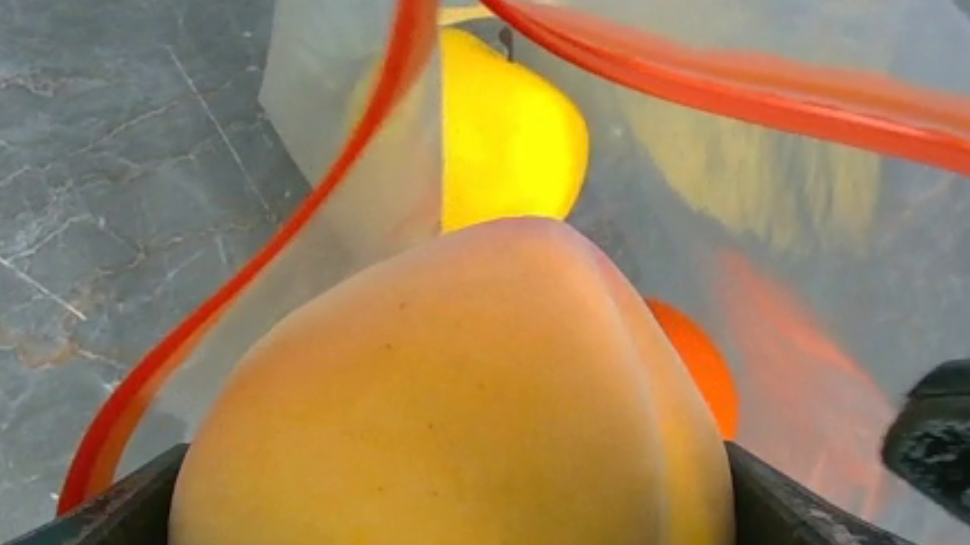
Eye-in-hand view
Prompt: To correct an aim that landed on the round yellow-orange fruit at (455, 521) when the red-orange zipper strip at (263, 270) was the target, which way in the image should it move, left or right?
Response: left

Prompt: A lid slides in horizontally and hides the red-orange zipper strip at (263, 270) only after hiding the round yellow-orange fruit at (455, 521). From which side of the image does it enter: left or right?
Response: right

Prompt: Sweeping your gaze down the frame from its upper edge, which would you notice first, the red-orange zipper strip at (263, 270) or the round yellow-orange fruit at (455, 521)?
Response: the red-orange zipper strip

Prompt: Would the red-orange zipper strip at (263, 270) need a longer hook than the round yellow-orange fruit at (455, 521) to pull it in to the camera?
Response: yes

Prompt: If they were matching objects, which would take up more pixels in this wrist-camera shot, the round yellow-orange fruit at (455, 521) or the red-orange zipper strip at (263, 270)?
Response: the round yellow-orange fruit

